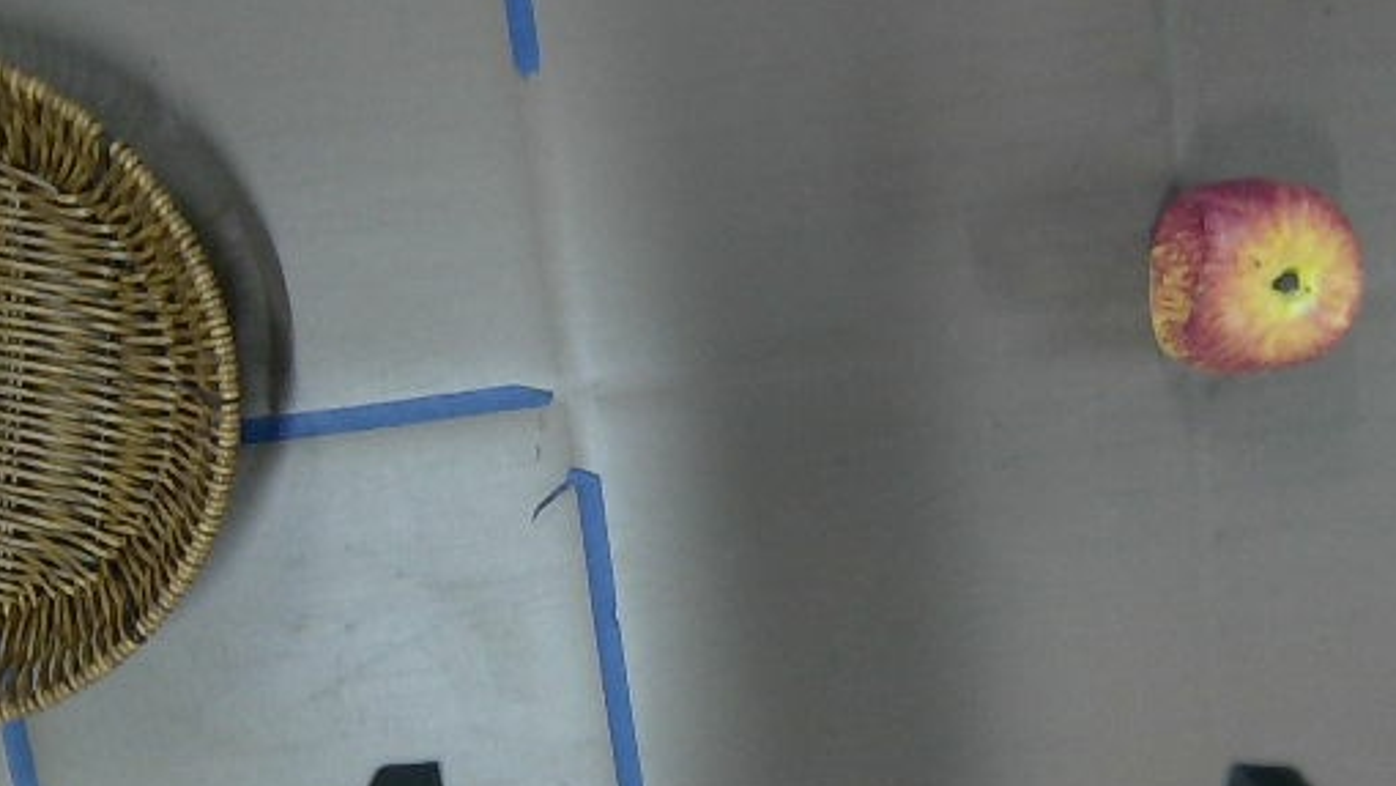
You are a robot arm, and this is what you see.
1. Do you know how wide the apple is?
68 mm.
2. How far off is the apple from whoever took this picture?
420 mm.
